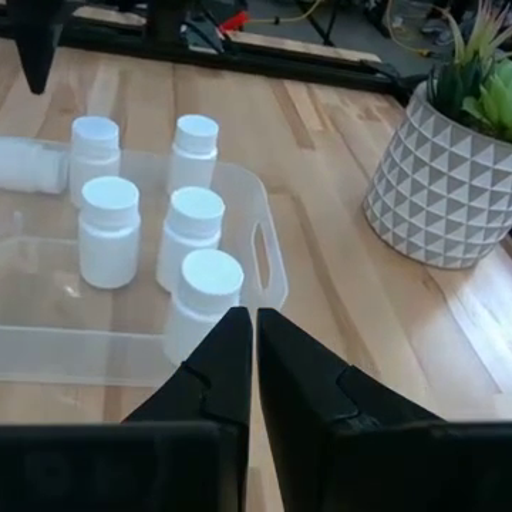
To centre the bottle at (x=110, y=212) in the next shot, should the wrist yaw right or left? left
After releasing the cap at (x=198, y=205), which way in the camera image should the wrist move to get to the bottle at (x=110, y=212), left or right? left
